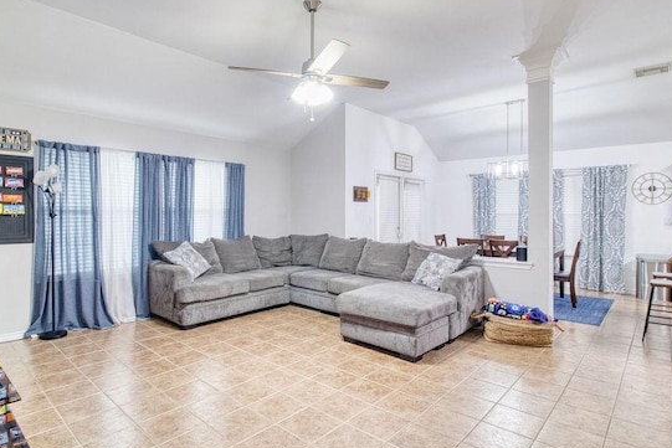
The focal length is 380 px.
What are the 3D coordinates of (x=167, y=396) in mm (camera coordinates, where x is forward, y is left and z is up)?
(2816, 1259, -1280)

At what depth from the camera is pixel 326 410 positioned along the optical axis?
2697 mm

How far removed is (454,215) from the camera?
849 centimetres

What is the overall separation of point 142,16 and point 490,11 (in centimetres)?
300

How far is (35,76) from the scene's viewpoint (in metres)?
3.59

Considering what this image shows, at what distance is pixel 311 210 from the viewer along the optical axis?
6.51 meters

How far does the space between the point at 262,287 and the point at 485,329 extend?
9.10 ft

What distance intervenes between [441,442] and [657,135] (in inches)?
251

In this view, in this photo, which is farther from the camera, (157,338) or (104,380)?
(157,338)

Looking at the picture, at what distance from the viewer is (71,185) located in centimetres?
423

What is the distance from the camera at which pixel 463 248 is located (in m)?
4.59

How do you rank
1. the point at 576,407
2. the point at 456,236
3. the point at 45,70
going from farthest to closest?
1. the point at 456,236
2. the point at 45,70
3. the point at 576,407

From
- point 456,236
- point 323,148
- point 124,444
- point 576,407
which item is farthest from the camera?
point 456,236

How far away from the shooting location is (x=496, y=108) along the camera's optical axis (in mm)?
6334

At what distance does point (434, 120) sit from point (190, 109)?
14.2 ft

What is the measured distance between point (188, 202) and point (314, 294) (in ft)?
7.30

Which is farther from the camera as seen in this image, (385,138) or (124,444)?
(385,138)

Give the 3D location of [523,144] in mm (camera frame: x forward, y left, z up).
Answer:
(7245, -3426, 1470)

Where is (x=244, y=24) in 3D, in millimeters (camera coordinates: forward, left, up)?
(3409, 846, 1833)

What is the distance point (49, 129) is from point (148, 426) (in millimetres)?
3510

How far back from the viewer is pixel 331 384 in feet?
10.2

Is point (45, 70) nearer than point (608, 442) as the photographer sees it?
No

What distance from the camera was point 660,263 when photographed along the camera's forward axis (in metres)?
5.93
